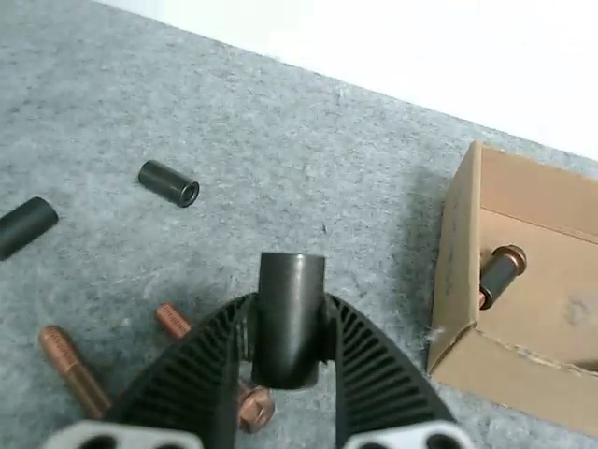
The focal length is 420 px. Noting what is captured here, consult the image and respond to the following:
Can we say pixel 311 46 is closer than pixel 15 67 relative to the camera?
No

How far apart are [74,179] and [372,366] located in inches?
9.49

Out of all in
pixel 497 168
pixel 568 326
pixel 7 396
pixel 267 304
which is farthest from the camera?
pixel 497 168

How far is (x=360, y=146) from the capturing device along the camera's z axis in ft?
1.14

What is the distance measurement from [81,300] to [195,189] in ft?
0.30

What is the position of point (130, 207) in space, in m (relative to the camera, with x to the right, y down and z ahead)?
(-0.109, -0.011, 0.256)

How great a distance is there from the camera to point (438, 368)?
0.20 metres

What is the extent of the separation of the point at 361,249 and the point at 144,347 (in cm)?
13.5

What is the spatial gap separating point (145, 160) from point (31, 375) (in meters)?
0.15

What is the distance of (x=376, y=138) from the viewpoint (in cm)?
36.1

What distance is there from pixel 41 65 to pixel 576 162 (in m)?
0.48

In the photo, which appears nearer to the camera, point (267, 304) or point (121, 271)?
point (267, 304)

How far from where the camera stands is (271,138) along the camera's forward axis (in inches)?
13.15

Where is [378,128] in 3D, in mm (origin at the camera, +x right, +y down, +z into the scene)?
(61, -86, 374)

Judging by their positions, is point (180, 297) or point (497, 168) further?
point (497, 168)

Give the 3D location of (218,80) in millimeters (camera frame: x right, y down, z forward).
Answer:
(-84, -131, 385)

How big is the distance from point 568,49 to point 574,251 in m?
0.18

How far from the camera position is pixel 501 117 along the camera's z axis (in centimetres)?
40.6

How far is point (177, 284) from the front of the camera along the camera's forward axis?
22.2 cm

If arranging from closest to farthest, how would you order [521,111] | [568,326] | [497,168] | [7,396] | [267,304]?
[267,304] → [7,396] → [568,326] → [497,168] → [521,111]

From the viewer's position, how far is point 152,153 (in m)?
0.29

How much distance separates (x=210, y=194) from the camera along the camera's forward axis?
276 mm

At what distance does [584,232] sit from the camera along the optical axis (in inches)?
11.84
